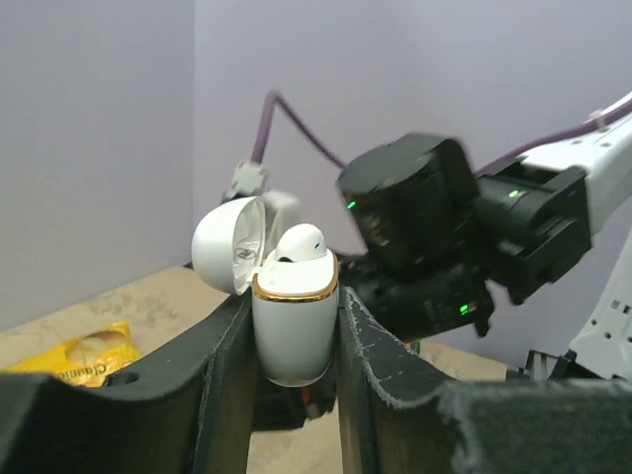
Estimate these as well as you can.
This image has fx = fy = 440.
Of the spot at pixel <553, 187> and the spot at pixel <97, 262>, nearest the camera position is the spot at pixel <553, 187>.
In the real scene, the spot at pixel <577, 103> and the spot at pixel <141, 236> are separated by 0.797 meters, point to point.
The camera sees the spot at pixel <141, 236> at a depth of 0.885 meters.
Measured from the camera, the closer of the spot at pixel <253, 99> and the spot at pixel <577, 103> is the spot at pixel <577, 103>.
The distance between the lens and the spot at pixel <336, 226> is 0.851 meters.
Seen from the camera, the spot at pixel <177, 116> lies at a depth of 0.907 meters.
